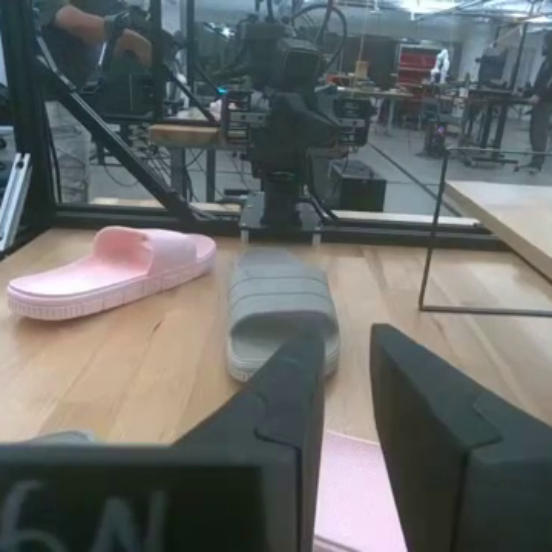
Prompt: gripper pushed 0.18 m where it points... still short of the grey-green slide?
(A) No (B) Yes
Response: (B)

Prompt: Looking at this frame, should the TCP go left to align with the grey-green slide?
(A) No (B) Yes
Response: (B)

